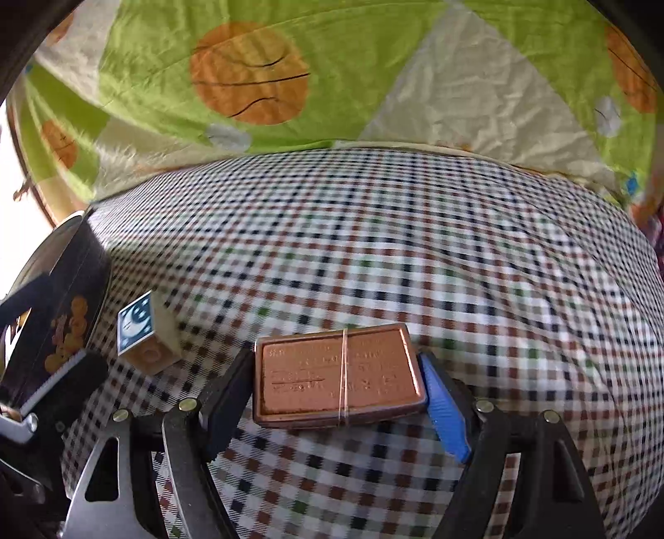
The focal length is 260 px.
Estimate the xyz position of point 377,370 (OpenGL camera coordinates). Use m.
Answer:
(0.018, -0.036, -0.102)

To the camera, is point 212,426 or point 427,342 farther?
point 427,342

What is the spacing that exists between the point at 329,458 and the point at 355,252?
13.0 centimetres

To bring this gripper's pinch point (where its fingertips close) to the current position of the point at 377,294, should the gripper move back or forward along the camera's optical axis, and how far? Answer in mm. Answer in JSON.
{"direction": "forward", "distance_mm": 22}

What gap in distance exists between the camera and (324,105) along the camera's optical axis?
0.805 feet

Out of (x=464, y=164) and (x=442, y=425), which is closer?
(x=442, y=425)

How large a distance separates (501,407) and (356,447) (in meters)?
0.07

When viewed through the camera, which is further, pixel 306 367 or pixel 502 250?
pixel 502 250

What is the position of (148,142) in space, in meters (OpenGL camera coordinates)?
(-0.321, 0.246, -0.298)

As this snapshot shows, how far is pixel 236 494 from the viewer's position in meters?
0.08

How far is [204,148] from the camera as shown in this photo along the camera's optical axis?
318 mm

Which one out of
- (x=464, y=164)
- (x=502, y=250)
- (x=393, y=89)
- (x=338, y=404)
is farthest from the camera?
(x=464, y=164)

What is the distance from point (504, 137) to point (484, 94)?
0.06 m

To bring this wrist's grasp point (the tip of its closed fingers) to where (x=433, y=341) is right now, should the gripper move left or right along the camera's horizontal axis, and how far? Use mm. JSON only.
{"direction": "right", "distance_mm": 52}

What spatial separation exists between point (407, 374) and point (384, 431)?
0.03m

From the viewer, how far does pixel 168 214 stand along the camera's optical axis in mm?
257

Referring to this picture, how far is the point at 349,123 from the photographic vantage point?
0.26 meters

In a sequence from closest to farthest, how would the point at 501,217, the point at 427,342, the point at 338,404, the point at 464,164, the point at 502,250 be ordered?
the point at 338,404 → the point at 427,342 → the point at 502,250 → the point at 501,217 → the point at 464,164

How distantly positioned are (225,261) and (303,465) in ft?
0.51

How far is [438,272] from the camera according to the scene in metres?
0.16

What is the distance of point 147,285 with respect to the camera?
180mm

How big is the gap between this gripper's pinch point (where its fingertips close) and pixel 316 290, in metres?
0.05

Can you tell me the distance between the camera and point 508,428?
2.19 inches

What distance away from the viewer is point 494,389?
0.346ft

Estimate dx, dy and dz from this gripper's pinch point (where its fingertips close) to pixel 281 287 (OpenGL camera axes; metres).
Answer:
(-0.036, 0.036, -0.034)

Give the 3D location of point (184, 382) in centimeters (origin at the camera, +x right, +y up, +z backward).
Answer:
(-8.9, -5.7, -12.4)

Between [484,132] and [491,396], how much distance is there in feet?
0.96
